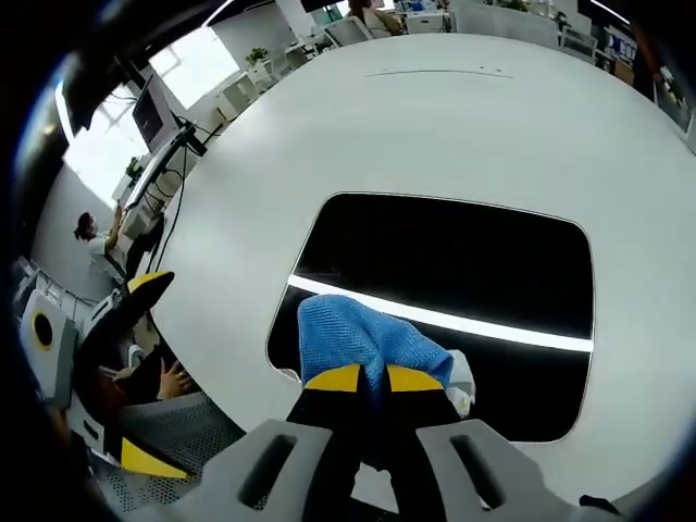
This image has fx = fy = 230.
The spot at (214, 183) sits 35.6 centimetres from the camera.
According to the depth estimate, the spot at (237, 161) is 35.7 centimetres from the camera.
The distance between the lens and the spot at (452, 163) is 18.9 centimetres.
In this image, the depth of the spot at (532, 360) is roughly 10.0 centimetres.
